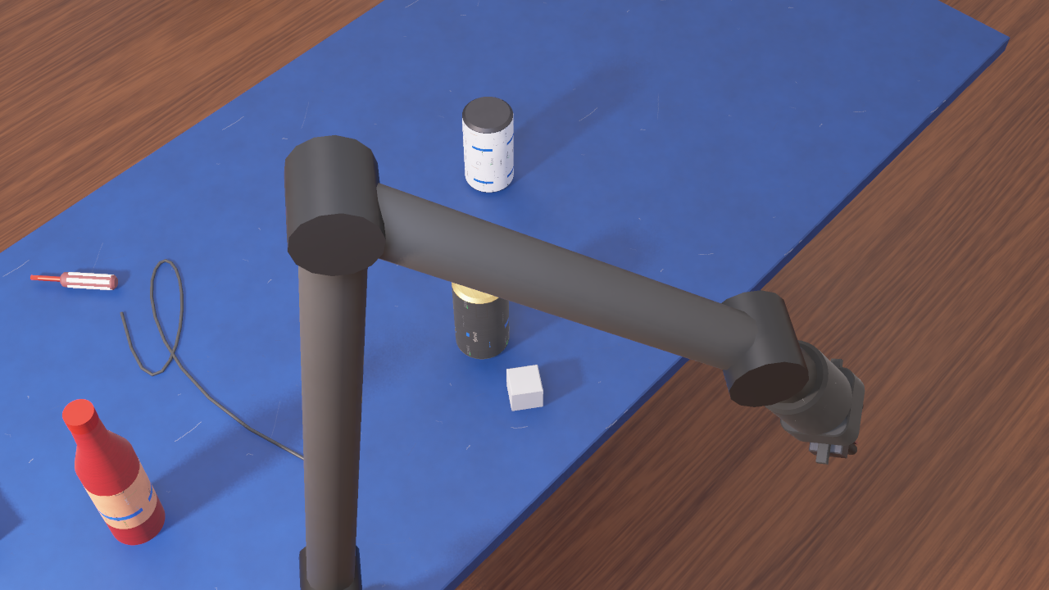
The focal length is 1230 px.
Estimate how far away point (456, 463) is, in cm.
141.6
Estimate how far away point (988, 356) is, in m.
2.325
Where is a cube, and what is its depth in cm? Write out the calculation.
Location: (524, 388)
Edge pixels: (521, 367), (527, 408)
Size in pixels = sqrt((527 - 521)^2 + (408 - 367)^2) = 41 px
Real size ≈ 4.8 cm
Distance from the camera = focal length * real size / size in pixels = 1230 * 4.8 / 41 = 144.0 cm
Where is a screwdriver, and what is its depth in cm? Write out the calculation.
Location: (82, 280)
Edge pixels: (30, 277), (117, 282)
Size in pixels = sqrt((117 - 30)^2 + (282 - 277)^2) = 87 px
Real size ≈ 11.4 cm
Distance from the camera = focal length * real size / size in pixels = 1230 * 11.4 / 87 = 161.2 cm
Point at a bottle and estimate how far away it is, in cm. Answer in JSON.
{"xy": [113, 477], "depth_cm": 124.3}
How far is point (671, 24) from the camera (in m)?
1.868
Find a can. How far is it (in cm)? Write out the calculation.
Location: (479, 322)
Edge pixels: (454, 320), (508, 320)
Size in pixels = 508 - 454 = 54 px
Real size ≈ 6.4 cm
Distance from the camera = focal length * real size / size in pixels = 1230 * 6.4 / 54 = 145.8 cm
